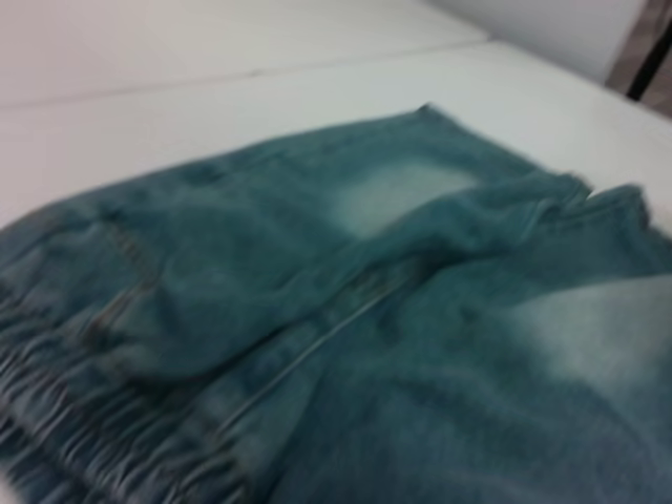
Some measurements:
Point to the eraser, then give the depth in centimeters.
Not in the image
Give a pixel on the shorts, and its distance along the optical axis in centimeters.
[347, 315], 34.6 cm
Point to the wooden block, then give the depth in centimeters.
Not in view
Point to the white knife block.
No white knife block visible
